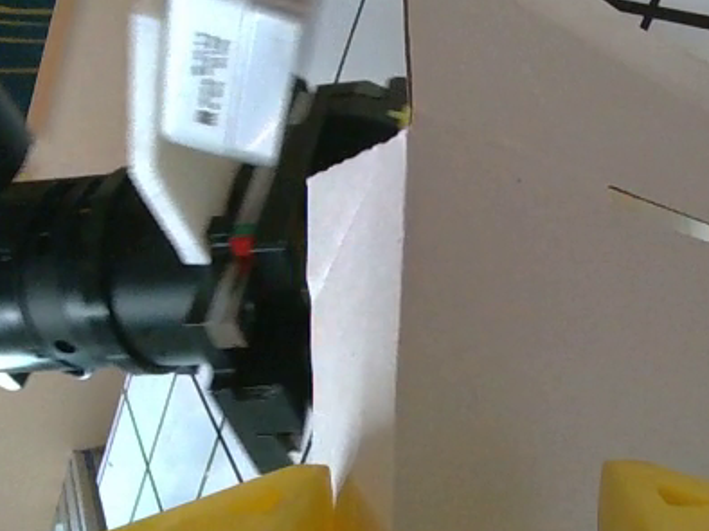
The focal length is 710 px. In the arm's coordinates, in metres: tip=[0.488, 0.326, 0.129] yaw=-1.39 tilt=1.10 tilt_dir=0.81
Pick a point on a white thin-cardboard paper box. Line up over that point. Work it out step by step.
White thin-cardboard paper box: at (526, 324)
Going straight down, the gripper lands at: (467, 500)
Offset right in the picture: about -0.001 m
Offset up in the picture: about 0.026 m
Picture right, in the arm's axes = (cos(yaw), sin(yaw)) = (cos(-1.39), sin(-1.39)) = (0.180, -0.984)
Picture up, in the arm's axes = (-sin(yaw), cos(yaw)) = (0.984, 0.180)
Move = offset right * picture right + offset up * picture up = -0.001 * (0.180, -0.984) + 0.026 * (0.984, 0.180) = (0.025, 0.006) m
Goal = tip + move = (0.488, 0.326) + (0.025, 0.006) = (0.513, 0.332) m
Length of the move = sqrt(0.025^2 + 0.006^2) = 0.026 m
Lined up before the move (within 0.02 m)? 0.026 >= 0.02, so no
